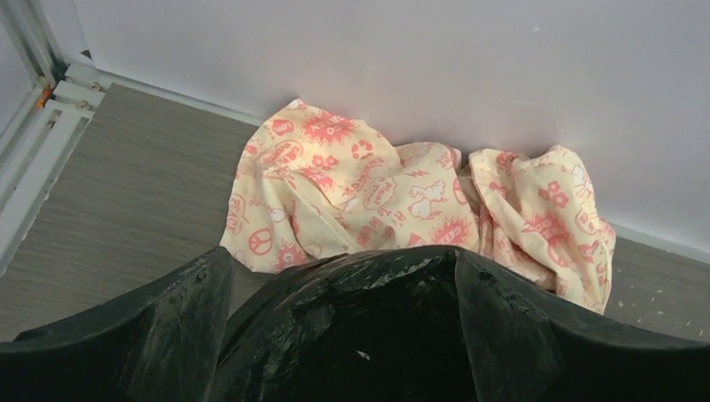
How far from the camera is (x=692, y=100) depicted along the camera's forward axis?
42.8cm

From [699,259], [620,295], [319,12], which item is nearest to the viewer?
[319,12]

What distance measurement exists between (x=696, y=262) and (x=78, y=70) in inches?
35.95

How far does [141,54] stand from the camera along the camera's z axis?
0.477 meters

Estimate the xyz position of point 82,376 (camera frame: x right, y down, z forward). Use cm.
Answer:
(-4.2, 2.7, 6.4)

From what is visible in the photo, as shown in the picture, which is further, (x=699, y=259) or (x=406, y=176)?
(x=699, y=259)

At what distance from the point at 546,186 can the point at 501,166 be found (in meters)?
0.080

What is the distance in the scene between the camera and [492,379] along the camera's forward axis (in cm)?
10.9

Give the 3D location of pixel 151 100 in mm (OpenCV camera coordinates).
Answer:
(-241, -119, 495)

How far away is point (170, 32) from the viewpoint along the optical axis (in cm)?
44.5

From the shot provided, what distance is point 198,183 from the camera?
1.536 feet

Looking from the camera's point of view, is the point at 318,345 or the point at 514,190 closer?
the point at 318,345

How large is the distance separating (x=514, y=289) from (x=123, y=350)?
8.5cm

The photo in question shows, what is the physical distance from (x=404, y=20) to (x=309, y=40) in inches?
3.89

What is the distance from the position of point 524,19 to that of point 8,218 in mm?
531

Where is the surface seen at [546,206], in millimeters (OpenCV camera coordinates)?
(210, 7, 464)

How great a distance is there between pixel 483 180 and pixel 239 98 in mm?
311

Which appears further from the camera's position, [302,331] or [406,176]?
[406,176]

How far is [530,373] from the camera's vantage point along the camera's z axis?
0.086 meters

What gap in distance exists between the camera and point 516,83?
0.444 m

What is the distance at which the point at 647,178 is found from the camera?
549 millimetres

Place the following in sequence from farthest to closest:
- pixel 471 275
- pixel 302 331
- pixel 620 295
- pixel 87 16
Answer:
pixel 620 295
pixel 87 16
pixel 302 331
pixel 471 275

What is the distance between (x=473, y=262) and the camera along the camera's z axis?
12.6 centimetres
